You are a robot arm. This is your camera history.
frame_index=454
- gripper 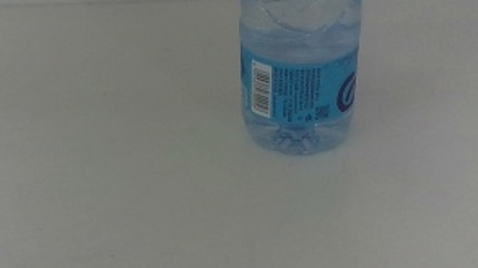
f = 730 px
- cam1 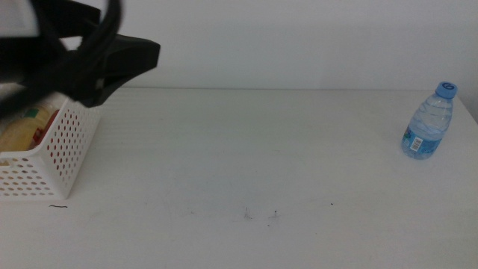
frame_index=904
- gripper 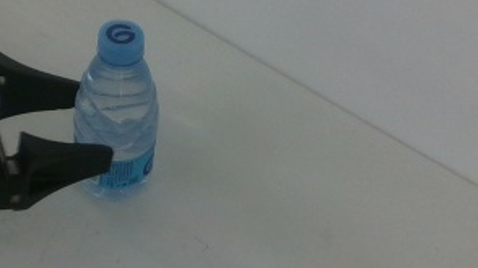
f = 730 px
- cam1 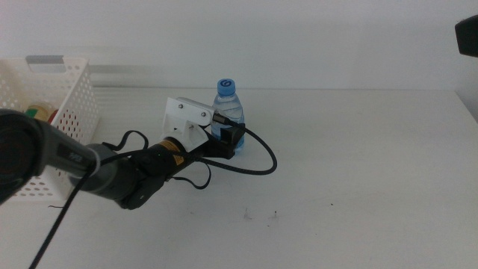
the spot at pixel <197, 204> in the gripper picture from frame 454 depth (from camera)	39.5 cm
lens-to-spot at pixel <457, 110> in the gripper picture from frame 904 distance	65.7 cm
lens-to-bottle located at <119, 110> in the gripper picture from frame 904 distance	52.7 cm
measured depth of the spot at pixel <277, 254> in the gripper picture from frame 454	36.2 cm
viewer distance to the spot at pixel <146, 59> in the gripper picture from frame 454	53.3 cm
